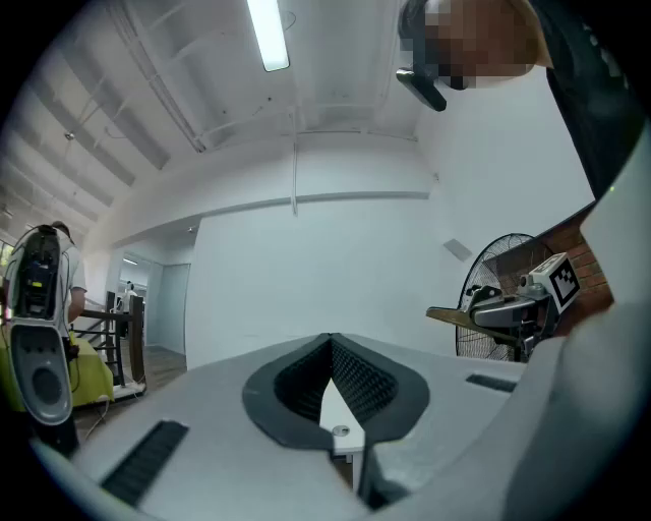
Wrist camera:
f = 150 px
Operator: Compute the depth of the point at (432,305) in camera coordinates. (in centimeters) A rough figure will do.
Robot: 102 centimeters.
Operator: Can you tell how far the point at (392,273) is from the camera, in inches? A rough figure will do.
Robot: 43 inches.
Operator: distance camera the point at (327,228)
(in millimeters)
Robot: 1220 millimeters.
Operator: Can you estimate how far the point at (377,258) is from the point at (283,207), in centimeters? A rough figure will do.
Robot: 91 centimeters.
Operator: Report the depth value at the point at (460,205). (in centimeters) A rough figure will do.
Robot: 110 centimeters.
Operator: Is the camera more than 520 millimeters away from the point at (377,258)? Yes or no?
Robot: Yes.
